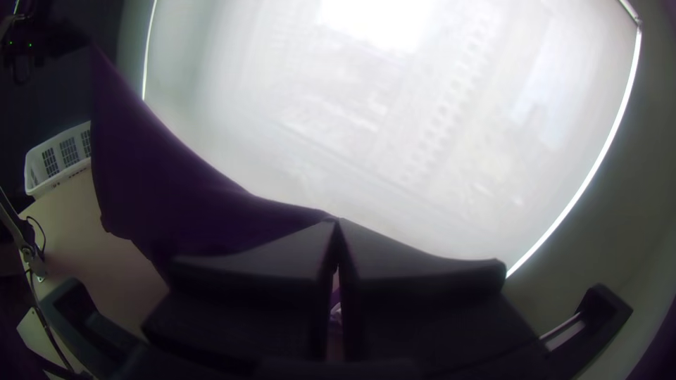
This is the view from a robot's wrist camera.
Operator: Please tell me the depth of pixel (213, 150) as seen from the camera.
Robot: I'd say 954 millimetres.
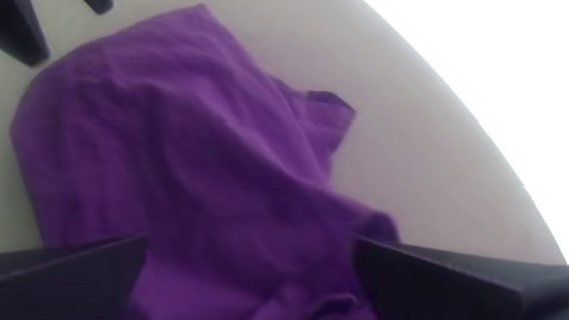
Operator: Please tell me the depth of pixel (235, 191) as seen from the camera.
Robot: I'd say 150 millimetres.
